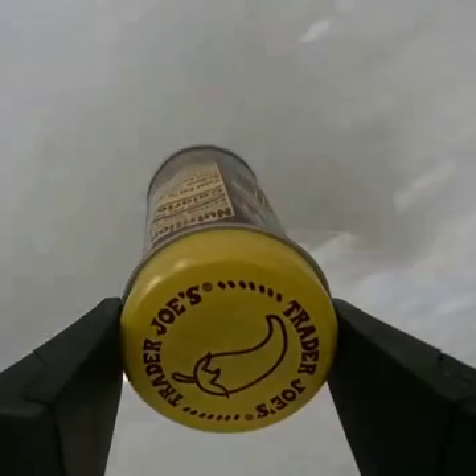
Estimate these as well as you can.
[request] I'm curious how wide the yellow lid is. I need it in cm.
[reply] 4.5 cm
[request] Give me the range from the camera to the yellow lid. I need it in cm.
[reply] 9.1 cm
